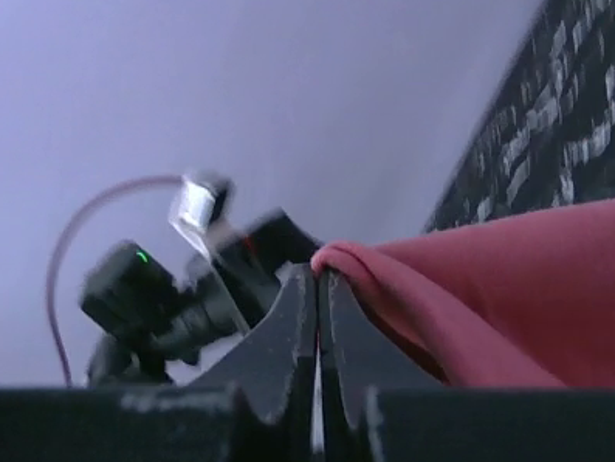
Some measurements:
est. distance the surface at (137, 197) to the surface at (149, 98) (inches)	5.7
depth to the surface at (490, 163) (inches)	32.9
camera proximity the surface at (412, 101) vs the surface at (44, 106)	surface at (44, 106)
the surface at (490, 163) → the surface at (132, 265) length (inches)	21.1
